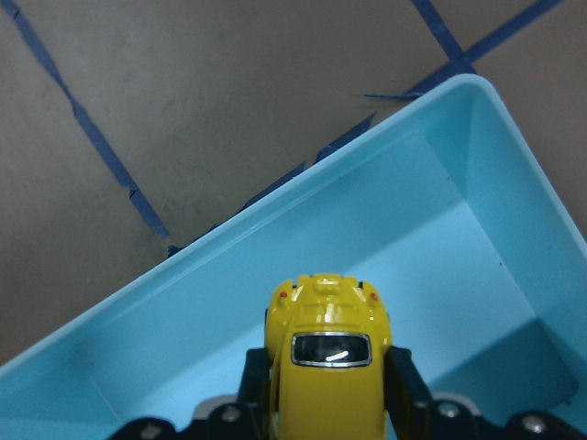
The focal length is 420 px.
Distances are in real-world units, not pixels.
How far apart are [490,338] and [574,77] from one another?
18.4 cm

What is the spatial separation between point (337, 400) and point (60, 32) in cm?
31.7

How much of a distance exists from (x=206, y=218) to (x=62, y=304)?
0.130m

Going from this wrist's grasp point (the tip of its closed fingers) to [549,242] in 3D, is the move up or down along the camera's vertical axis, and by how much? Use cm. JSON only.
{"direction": "up", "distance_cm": 4.7}

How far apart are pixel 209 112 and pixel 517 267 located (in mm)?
231

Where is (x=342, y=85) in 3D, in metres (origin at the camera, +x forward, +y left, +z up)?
(0.291, -0.030, 0.090)

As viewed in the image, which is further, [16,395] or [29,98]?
[29,98]

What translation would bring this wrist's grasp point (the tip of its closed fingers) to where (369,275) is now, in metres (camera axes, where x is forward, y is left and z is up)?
(0.135, -0.038, 0.020)

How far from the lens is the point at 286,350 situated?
0.453ft

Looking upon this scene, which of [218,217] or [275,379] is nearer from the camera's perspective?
[275,379]

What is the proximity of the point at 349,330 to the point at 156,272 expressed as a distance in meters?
0.110

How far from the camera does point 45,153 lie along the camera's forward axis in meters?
0.313

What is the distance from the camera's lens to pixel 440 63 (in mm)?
285

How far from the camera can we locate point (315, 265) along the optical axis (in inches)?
11.62

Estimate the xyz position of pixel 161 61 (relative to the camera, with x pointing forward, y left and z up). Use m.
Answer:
(0.301, 0.097, 0.110)

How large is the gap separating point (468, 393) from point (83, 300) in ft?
0.941

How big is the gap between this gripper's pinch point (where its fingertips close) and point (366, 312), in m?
0.031

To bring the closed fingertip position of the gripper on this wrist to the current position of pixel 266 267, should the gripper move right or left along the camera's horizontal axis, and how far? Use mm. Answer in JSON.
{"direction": "left", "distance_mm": 34}

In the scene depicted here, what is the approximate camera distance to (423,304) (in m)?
0.294

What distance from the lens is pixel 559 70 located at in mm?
280

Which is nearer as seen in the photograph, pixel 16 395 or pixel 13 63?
pixel 16 395

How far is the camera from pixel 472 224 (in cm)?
28.8

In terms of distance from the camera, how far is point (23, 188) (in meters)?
0.316

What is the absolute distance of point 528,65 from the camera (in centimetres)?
28.1

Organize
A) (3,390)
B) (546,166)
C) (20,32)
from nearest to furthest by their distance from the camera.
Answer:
(3,390), (546,166), (20,32)

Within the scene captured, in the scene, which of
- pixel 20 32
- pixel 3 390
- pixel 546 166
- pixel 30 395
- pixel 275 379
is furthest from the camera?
pixel 20 32

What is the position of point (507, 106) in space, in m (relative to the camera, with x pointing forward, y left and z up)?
(0.284, -0.140, 0.074)
